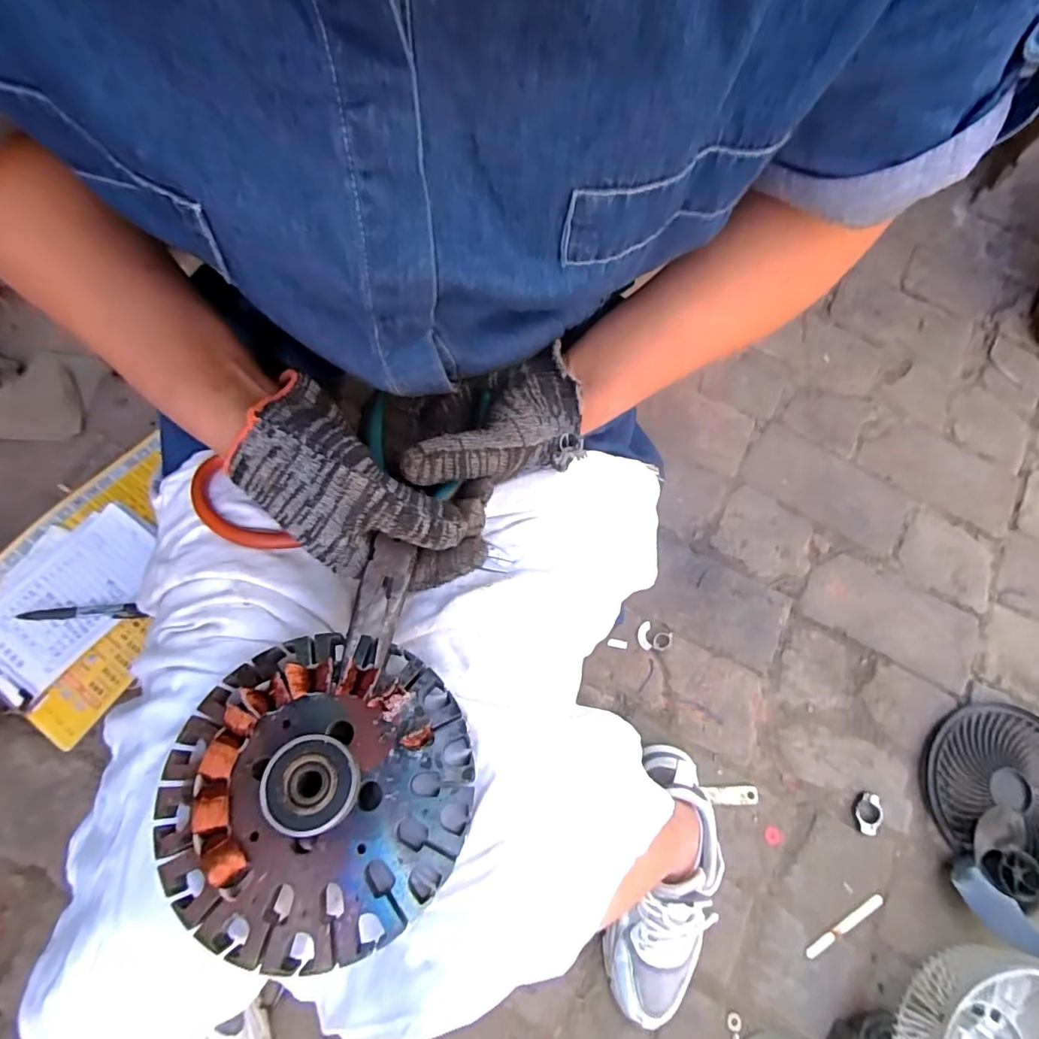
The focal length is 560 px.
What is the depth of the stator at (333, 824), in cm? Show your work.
Edge pixels: (316, 635), (316, 974)
True span ≈ 15.5 cm
Span in the image = 974 - 635 = 339 px
Depth = focal length × true span / span in the image = 560 × 15.5 / 339 = 25.6 cm
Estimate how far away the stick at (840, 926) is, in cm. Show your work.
Edge pixels: (805, 958), (883, 896)
True span ≈ 11.5 cm
Span in the image = √((883 - 805)² + (958 - 896)²) = 100 px
Depth = focal length × true span / span in the image = 560 × 11.5 / 100 = 64.4 cm
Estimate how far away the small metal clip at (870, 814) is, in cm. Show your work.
Edge pixels: (865, 791), (871, 837)
True span ≈ 5.6 cm
Span in the image = √((871 - 865)² + (837 - 791)²) = 46 px
Depth = focal length × true span / span in the image = 560 × 5.6 / 46 = 68.2 cm
